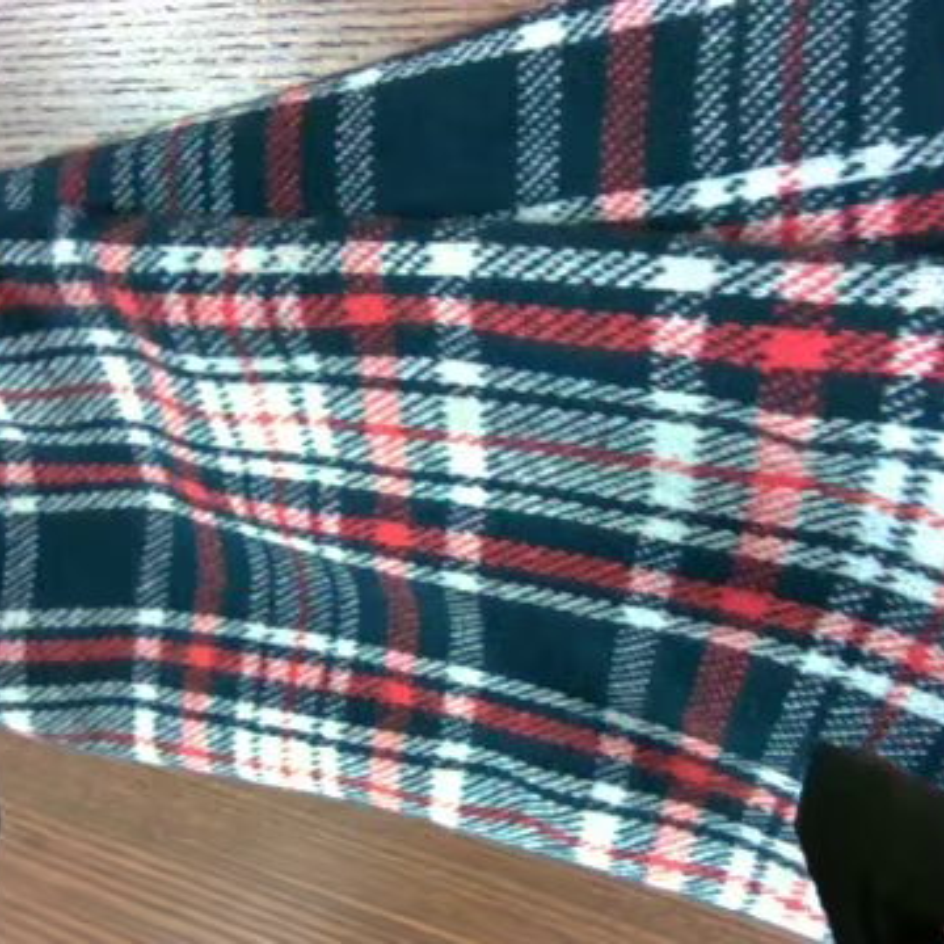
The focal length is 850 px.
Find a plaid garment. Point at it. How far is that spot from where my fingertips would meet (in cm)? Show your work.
Where the fingertips would meet: pixel (414, 782), depth ≈ 9.5 cm
Plaid garment: pixel (242, 457), depth ≈ 13.6 cm
Forward = object depth - fingertip depth = 13.6 - 9.5 = 4.1 cm
Right of the fingertips ≈ -2.7 cm
Down from the fingertips ≈ -3.7 cm
Distance = sqrt(forward^2 + right^2 + down^2) = sqrt(4.1^2 + (-2.7)^2 + (-3.7)^2) = 6.1 cm
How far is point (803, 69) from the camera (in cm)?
9.2
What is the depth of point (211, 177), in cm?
12.5
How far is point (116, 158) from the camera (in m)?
0.13
